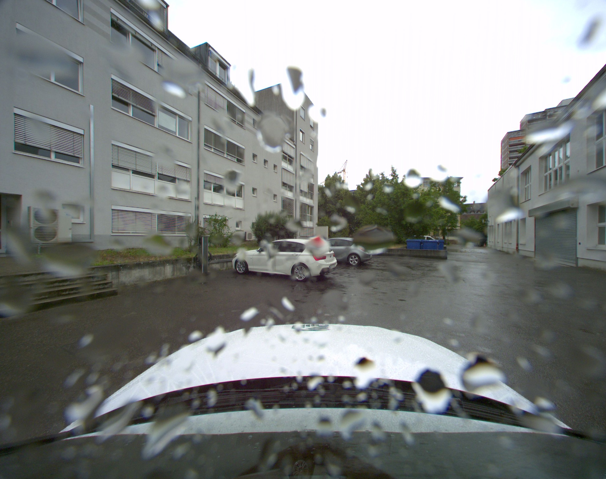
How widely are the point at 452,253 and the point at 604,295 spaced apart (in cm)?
1608

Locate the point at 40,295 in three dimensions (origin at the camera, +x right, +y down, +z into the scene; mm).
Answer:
(-5543, 1184, 4706)

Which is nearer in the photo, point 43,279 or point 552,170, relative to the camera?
point 43,279

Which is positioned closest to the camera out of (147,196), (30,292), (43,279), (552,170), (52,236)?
(30,292)

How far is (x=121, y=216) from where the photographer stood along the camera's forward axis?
441 inches

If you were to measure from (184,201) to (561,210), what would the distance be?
23207 mm

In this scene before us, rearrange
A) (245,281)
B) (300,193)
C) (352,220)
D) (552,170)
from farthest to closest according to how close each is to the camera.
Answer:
(352,220) → (300,193) → (552,170) → (245,281)

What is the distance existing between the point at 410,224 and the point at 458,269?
580 inches

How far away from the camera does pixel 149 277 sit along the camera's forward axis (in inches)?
283

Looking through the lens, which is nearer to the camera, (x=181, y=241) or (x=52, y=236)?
(x=52, y=236)

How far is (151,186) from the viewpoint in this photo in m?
12.6

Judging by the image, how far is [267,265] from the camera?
8477 mm

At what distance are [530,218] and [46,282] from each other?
2781 centimetres

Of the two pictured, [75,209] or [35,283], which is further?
[75,209]

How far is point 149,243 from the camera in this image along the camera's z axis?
12.4 m

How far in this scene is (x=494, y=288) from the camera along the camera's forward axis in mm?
6797

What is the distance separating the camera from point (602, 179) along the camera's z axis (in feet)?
33.2

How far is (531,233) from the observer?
18.5 metres

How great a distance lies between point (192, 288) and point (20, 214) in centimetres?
809

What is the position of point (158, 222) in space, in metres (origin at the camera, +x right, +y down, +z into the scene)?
(-8.43, -0.86, 12.83)

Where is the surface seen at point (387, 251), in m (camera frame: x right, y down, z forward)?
(5.89, 0.95, 16.60)

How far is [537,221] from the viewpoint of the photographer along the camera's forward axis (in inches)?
679

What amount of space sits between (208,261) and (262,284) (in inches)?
101
